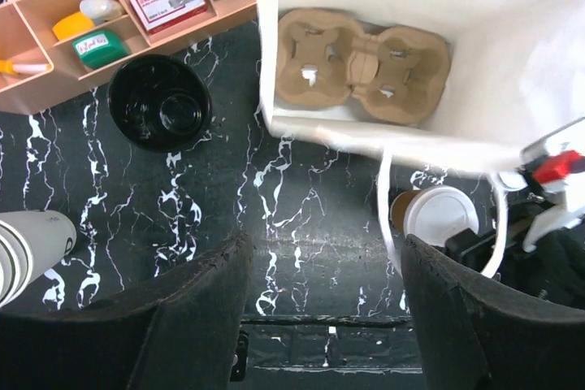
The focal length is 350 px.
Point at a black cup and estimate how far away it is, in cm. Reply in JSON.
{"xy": [158, 95], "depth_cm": 38.9}
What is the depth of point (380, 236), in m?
0.496
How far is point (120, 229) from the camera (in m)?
0.429
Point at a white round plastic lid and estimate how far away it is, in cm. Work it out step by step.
Pixel: (441, 214)
Endpoints: (403, 229), (472, 203)
Size in the image = sqrt((472 - 403)**2 + (229 - 203)**2) = 74 px
True size ~ 8.6 cm
Distance = focal length * true size / size in the image = 350 * 8.6 / 74 = 40.7 cm
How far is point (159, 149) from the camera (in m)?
0.325
